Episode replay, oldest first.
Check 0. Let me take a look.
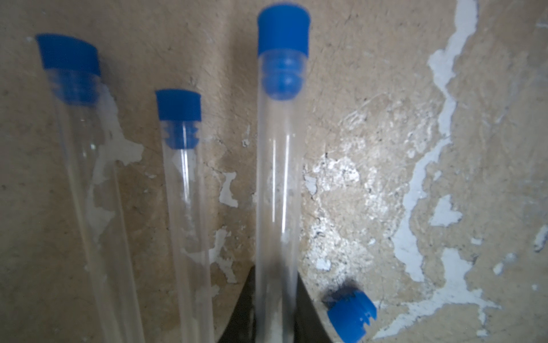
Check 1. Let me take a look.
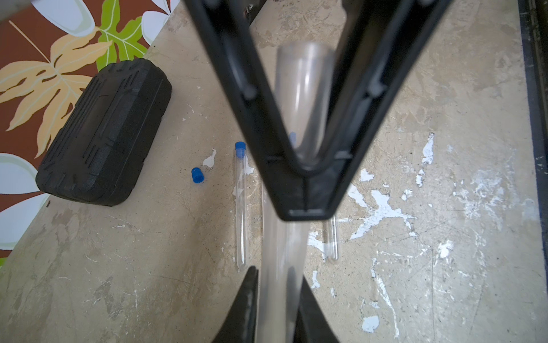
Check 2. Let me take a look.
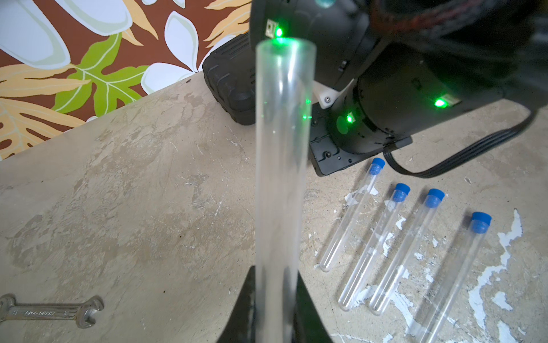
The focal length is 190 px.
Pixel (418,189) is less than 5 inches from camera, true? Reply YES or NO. NO
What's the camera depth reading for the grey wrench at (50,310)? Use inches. 9.2 inches
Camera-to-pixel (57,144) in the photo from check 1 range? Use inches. 12.3 inches
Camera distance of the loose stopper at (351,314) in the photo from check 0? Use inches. 3.6 inches
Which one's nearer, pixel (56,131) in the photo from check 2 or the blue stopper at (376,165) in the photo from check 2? the blue stopper at (376,165) in the photo from check 2
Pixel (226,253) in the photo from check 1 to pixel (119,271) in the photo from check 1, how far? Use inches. 6.6 inches
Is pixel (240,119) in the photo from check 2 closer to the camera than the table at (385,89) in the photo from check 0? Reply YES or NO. NO
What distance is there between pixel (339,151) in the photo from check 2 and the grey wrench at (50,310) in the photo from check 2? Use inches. 15.1 inches
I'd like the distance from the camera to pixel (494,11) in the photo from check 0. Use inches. 3.3 inches
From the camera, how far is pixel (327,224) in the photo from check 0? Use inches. 3.7 inches
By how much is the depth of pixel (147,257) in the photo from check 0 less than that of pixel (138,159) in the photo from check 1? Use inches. 9.1 inches
